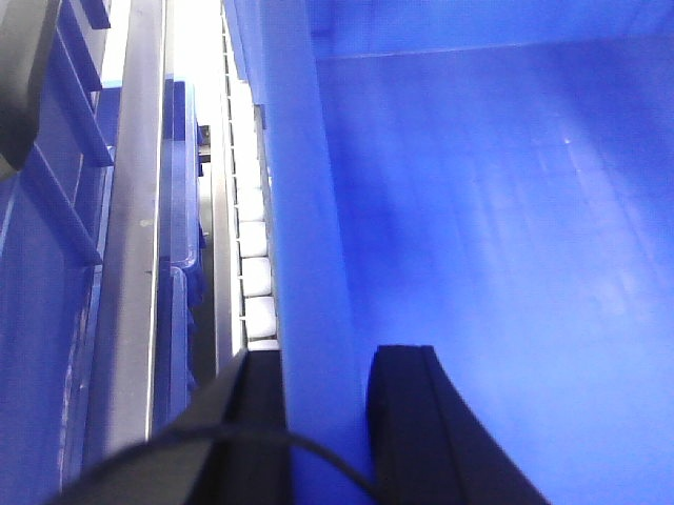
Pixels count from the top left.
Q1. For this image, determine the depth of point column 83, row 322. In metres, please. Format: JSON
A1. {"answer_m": 0.347}

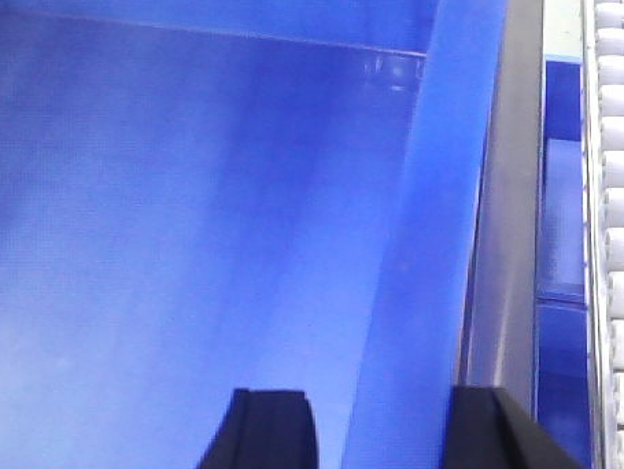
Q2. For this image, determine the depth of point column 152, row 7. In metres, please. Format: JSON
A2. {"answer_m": 0.379}

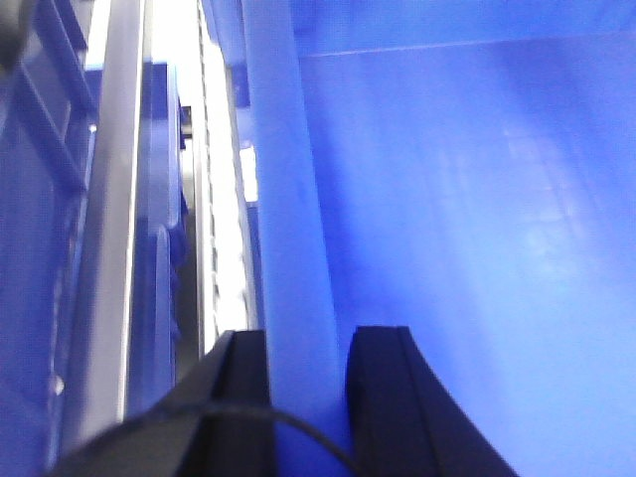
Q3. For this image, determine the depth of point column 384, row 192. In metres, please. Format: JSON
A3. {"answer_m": 0.304}

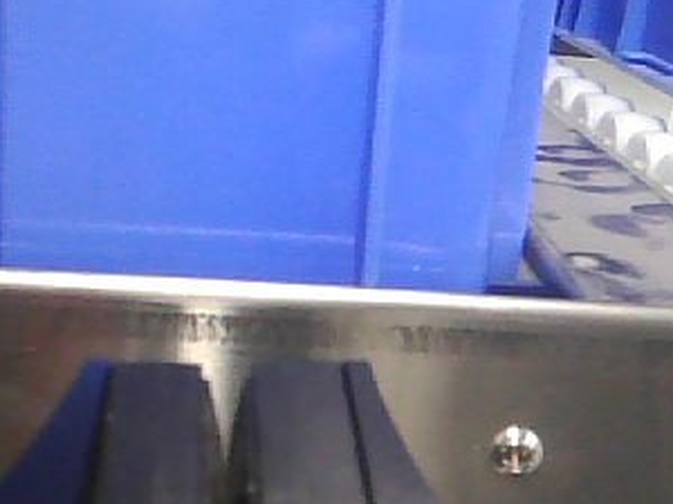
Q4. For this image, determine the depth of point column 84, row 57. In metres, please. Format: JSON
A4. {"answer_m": 0.211}

